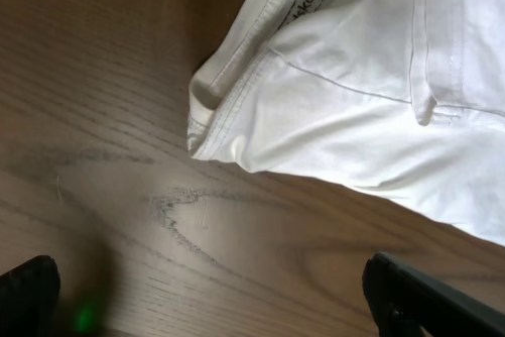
Prompt: What move in the plane perpendicular to the gripper's axis makes the tool tip face the creased T-shirt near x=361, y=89 head-on?
Response: 8.8 cm right, 2.3 cm up

